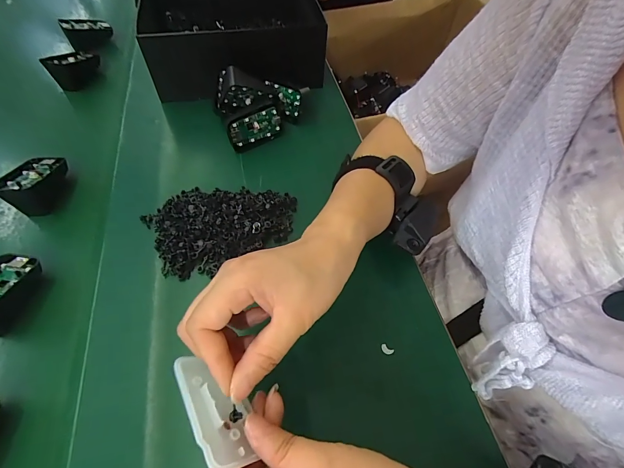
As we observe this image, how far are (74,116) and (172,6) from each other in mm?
1092

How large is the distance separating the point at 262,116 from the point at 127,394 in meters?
0.444

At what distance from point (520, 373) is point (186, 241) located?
289 millimetres

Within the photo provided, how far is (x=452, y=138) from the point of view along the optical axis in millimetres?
294

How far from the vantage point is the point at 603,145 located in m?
0.170

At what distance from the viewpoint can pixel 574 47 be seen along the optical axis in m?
0.171

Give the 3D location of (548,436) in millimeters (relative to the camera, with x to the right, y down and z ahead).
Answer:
(185, 158, 254)

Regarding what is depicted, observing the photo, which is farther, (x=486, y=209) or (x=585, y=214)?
(x=486, y=209)

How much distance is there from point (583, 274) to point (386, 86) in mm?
759

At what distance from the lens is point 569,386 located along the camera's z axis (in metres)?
0.188

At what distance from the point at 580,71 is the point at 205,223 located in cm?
29.7

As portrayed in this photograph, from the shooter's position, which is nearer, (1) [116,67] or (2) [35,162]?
(2) [35,162]

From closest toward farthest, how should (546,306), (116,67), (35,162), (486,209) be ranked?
(546,306) < (486,209) < (35,162) < (116,67)

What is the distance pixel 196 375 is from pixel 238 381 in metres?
0.028

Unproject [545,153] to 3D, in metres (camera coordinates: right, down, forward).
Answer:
(0.136, -0.047, 0.189)

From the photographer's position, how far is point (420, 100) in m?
0.291

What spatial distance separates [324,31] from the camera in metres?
0.408

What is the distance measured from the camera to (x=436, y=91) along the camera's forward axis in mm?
271

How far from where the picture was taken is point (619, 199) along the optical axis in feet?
0.543

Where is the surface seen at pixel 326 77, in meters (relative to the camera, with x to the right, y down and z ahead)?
(0.021, -0.223, 0.463)

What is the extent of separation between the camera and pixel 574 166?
17.9cm

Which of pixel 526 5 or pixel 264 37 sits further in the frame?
pixel 264 37

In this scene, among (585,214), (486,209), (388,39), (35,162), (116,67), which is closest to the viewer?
(585,214)
